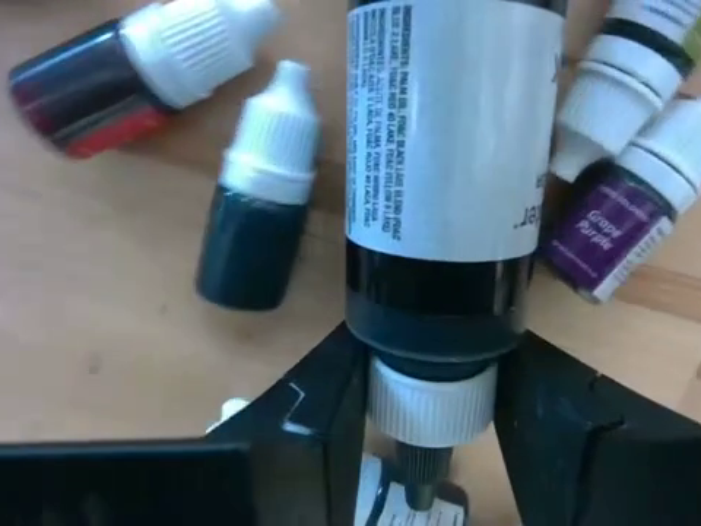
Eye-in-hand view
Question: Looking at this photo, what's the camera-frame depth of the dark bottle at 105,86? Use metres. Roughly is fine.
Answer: Approximately 0.08 metres

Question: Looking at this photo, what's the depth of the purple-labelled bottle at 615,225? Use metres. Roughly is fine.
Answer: Approximately 0.09 metres

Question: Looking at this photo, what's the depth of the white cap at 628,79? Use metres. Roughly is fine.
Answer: Approximately 0.08 metres

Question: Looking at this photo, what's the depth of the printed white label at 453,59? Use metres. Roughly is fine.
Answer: Approximately 0.07 metres

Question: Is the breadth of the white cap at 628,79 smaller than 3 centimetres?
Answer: Yes

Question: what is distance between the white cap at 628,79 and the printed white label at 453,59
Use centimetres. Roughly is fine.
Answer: Approximately 4 centimetres

